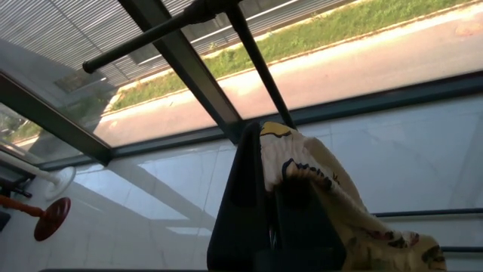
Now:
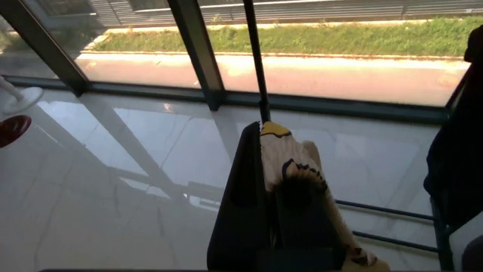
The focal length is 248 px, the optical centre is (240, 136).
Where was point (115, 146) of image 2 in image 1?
[153, 203]
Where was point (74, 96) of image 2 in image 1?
[102, 166]
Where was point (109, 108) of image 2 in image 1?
[137, 167]
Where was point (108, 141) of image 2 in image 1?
[145, 199]
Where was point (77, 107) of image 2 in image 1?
[108, 176]
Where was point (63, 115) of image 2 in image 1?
[99, 184]
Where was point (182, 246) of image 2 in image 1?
out of view
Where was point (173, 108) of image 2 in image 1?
[196, 151]
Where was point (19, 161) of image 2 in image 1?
[72, 240]
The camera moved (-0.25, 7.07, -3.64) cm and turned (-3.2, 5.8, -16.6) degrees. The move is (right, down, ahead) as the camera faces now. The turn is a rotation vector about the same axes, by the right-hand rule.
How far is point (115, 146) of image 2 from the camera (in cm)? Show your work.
Match in image 1: (153, 203)
Lens distortion: small
With the camera's turn undone = (153, 203) rotated by (3.2, -5.8, 16.6) degrees = (111, 159)
Disparity in y = 159 - 146 = 13 px
Pixels from centre = 159 - 136 = 23 px
Depth = (focal length · move down - pixels from centre · move ahead) / disparity = (248 · 7.07 - 23 · (-3.64)) / 13 = (1753.36 - (-83.72)) / 13 = 1837.08 / 13 = 141.3 cm
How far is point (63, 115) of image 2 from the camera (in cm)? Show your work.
Match in image 1: (99, 184)
Lens distortion: small
With the camera's turn undone = (99, 184) rotated by (3.2, -5.8, 16.6) degrees = (58, 124)
Disparity in y = 124 - 115 = 9 px, too small to triangulate
Depth by eye ≈ 166.9 cm
